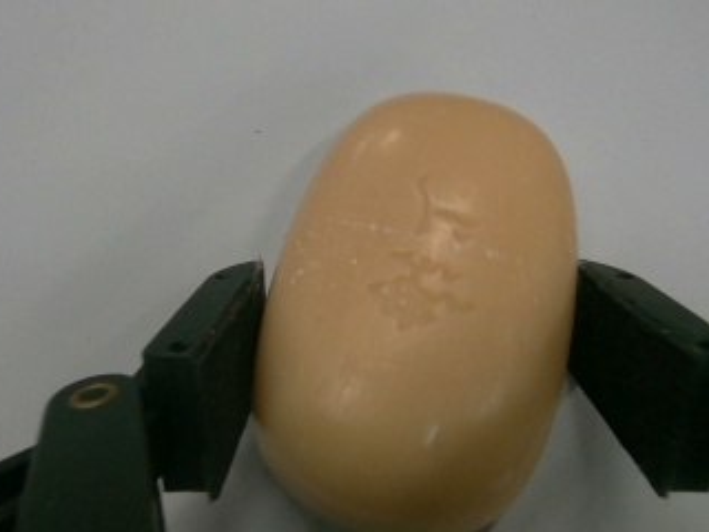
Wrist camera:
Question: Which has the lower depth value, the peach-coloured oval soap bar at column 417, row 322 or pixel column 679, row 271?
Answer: the peach-coloured oval soap bar at column 417, row 322

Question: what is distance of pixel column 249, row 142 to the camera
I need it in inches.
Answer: about 5.1 in

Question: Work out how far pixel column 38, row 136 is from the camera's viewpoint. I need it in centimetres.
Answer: about 13.2 cm

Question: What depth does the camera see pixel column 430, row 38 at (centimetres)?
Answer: about 14.2 cm

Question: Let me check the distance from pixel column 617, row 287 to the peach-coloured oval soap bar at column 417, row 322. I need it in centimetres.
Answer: about 3.6 cm

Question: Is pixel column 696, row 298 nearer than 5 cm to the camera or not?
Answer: no

